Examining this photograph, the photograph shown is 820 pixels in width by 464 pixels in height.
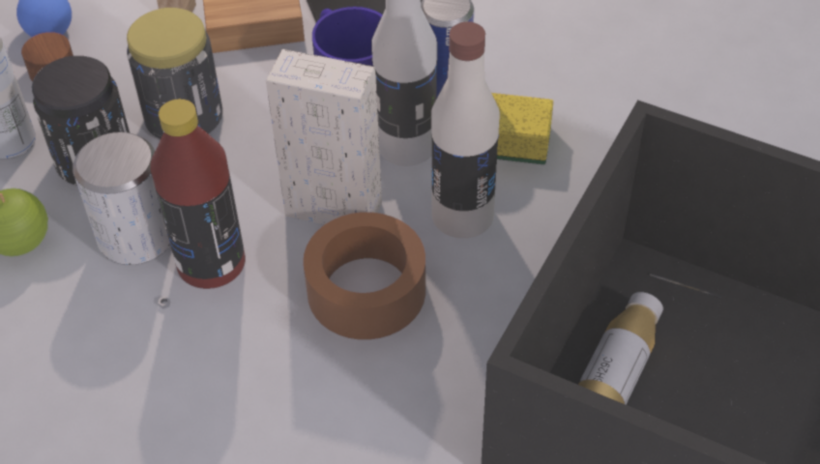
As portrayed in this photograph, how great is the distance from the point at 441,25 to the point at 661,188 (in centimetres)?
26.2

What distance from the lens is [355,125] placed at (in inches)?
42.26

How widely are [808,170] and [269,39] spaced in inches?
24.03

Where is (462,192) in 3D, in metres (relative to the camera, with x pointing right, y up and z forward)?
(0.048, 0.036, 1.131)

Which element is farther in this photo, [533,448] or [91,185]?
[91,185]

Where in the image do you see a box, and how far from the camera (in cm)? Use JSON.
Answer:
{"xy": [325, 135], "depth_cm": 109.6}

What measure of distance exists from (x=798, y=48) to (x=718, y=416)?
1.597 feet

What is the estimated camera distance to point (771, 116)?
1.28 metres

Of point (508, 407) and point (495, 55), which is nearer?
point (508, 407)

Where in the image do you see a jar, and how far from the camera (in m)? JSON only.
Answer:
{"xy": [75, 107], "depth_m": 1.147}

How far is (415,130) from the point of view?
1.21 metres

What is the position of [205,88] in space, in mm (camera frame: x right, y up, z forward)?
(-202, 142, 1226)

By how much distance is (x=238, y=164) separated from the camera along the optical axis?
124.8 centimetres

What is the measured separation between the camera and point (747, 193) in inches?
41.58

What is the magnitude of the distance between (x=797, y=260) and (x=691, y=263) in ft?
0.34

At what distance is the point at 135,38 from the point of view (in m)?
1.20

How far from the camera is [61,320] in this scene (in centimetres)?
112.8

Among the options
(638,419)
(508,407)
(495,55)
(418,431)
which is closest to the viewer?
(638,419)

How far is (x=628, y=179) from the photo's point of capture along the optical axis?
1083mm
